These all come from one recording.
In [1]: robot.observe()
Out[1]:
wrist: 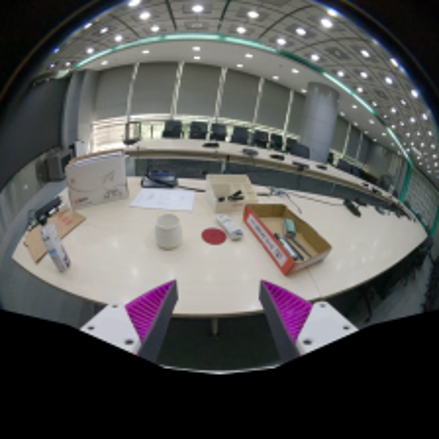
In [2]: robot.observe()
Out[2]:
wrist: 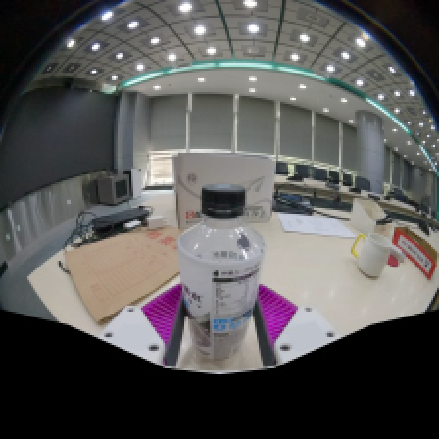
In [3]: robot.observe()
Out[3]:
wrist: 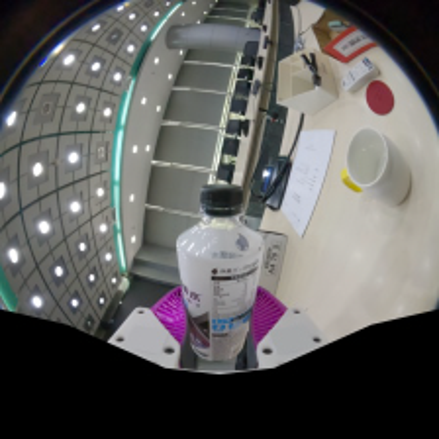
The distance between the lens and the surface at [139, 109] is 116.0 inches.
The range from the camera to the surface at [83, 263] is 84.5 inches.
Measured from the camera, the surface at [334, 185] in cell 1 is 100.4 inches away.
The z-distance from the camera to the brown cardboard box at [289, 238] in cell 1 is 26.4 inches.
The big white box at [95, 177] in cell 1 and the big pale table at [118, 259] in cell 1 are 16.9 inches apart.
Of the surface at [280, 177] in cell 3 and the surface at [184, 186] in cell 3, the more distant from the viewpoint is the surface at [184, 186] in cell 3.
